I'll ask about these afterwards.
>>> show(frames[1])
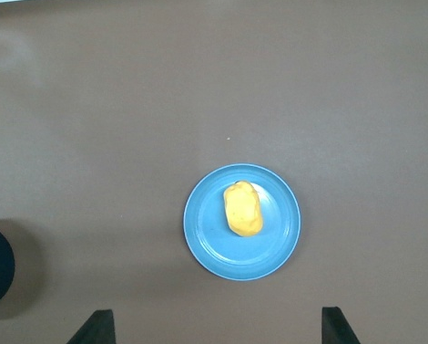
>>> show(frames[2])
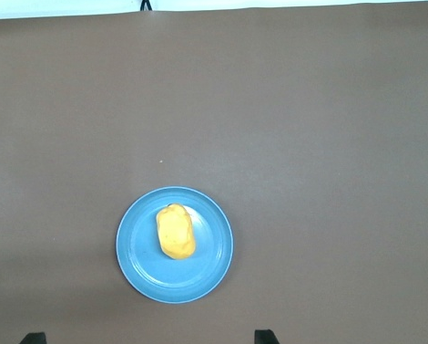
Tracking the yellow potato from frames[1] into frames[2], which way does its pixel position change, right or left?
left
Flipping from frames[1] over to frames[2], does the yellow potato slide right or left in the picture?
left
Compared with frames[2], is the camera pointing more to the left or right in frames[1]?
left
